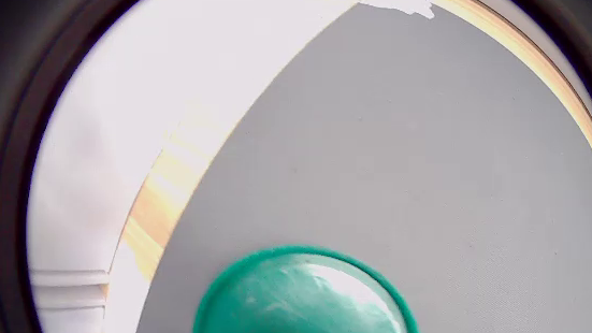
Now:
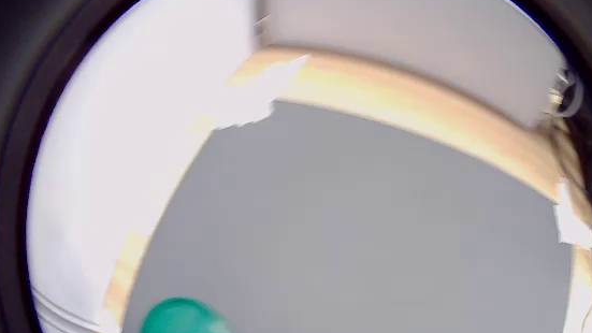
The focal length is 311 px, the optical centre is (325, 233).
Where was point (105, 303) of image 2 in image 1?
[121, 233]
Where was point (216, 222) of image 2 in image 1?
[390, 117]
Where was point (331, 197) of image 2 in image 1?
[535, 144]
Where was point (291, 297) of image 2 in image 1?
[494, 269]
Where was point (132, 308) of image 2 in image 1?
[176, 249]
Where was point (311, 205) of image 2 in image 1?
[519, 144]
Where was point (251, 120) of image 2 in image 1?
[420, 13]
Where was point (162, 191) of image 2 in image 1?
[276, 53]
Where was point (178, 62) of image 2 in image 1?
out of view
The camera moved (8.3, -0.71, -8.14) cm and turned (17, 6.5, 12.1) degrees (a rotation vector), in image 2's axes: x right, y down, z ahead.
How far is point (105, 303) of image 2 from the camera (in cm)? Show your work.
Match in image 1: (121, 233)
Lens distortion: too large to triangulate
Depth by eye ≈ 17.7 cm
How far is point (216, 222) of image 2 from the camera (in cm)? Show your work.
Match in image 1: (390, 117)
Lens distortion: too large to triangulate
Depth by eye ≈ 20.5 cm
